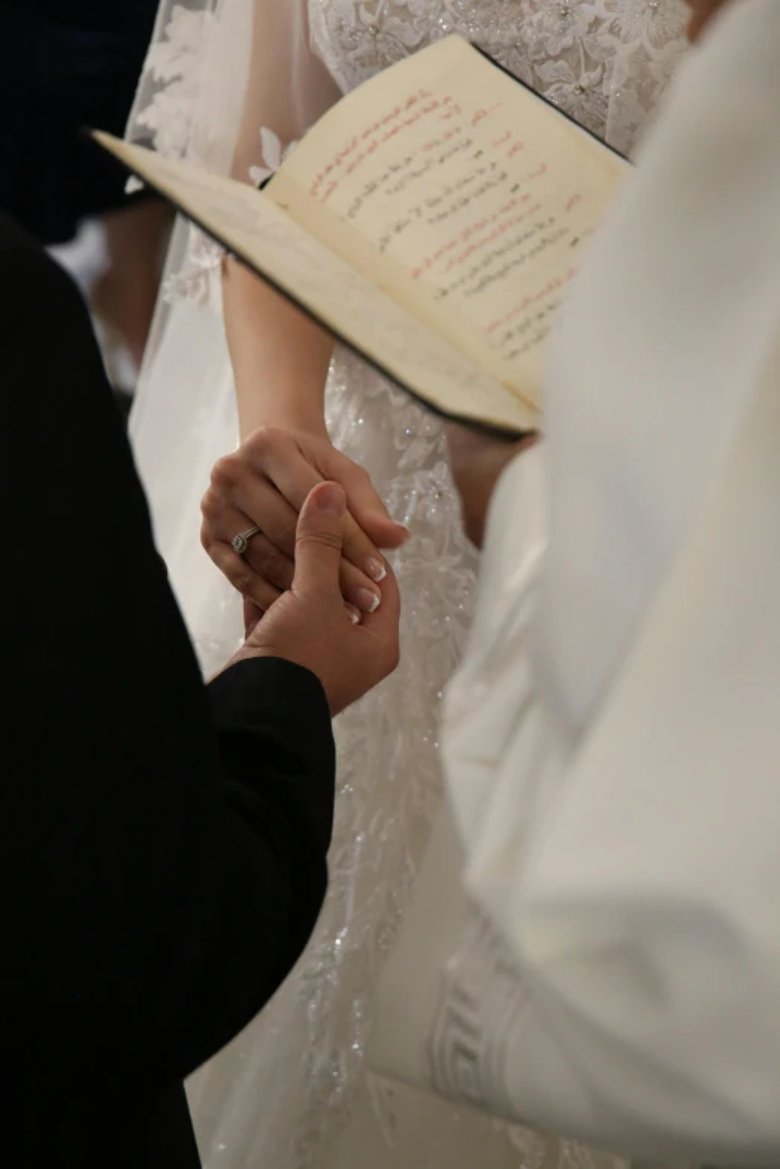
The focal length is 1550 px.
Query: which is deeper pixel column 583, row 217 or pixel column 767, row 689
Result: pixel column 583, row 217
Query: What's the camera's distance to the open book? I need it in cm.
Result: 78.5
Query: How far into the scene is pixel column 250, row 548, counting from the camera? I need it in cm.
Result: 93.3
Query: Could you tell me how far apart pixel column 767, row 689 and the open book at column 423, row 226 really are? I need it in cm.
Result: 33.7
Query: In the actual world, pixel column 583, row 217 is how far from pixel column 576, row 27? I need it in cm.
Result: 16.7
